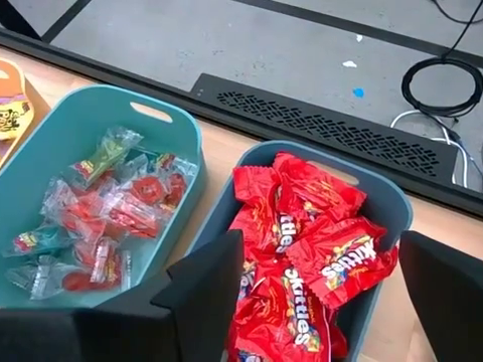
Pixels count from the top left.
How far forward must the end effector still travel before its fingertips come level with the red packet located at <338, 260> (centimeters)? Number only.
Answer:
11.3
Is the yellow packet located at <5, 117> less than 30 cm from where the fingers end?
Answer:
Nope
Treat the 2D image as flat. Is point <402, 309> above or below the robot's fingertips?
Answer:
Below
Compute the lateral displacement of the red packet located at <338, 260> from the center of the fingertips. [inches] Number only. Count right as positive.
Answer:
1.0
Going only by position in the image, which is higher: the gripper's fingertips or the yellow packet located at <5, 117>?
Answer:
The yellow packet located at <5, 117>
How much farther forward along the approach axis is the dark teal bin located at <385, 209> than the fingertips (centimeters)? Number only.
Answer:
14.2
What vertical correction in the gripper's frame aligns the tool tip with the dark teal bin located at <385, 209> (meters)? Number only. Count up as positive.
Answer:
-0.056
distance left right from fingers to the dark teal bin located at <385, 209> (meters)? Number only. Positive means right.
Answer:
0.065
